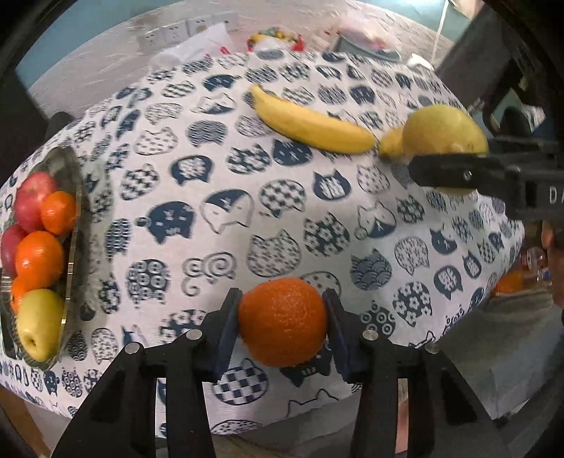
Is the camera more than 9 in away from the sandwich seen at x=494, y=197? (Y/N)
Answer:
I'd need a view that shows the sandwich, and this one doesn't.
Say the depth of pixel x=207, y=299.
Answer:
Somewhere near 5.7 in.
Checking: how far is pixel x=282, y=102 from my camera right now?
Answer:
That's 7.2 in.
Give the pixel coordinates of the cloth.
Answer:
x=247, y=197
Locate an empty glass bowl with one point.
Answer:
There isn't an empty glass bowl in this view.
